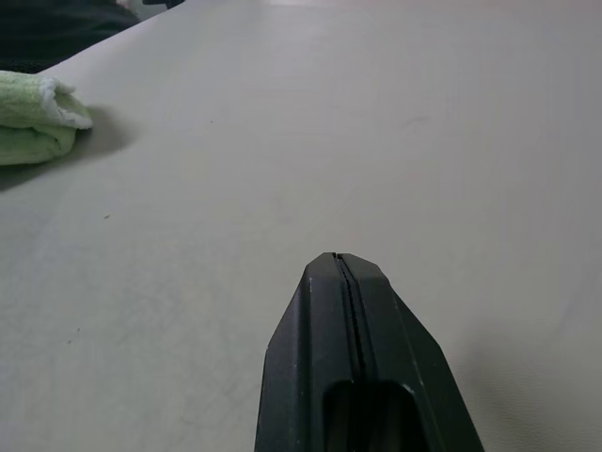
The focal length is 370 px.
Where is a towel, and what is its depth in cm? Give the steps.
Pixel: (49, 99)
Endpoints: (46, 76), (46, 160)
Apparent size = 160 − 76 = 84 px
True size ≈ 5.6 cm
Depth = focal length × true size ÷ apparent size = 370 × 5.6 ÷ 84 = 24.7 cm
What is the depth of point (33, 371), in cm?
14.0
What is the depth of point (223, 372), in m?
0.126
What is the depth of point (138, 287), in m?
0.162
